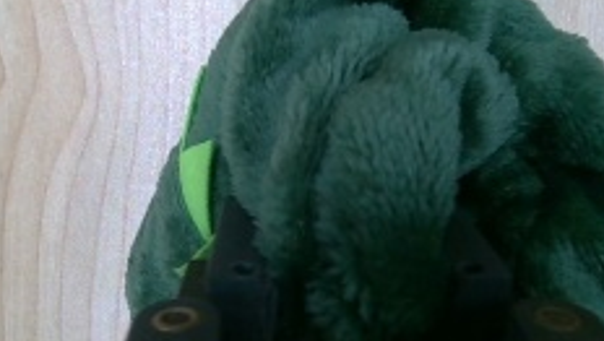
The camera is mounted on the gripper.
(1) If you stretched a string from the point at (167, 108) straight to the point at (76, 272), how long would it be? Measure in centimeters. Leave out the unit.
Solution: 5.6
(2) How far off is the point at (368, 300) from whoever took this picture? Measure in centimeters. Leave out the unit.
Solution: 7.8
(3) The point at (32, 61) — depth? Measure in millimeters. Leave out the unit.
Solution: 164
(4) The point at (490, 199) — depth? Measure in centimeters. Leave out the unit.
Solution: 9.7
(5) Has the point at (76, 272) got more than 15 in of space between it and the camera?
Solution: no
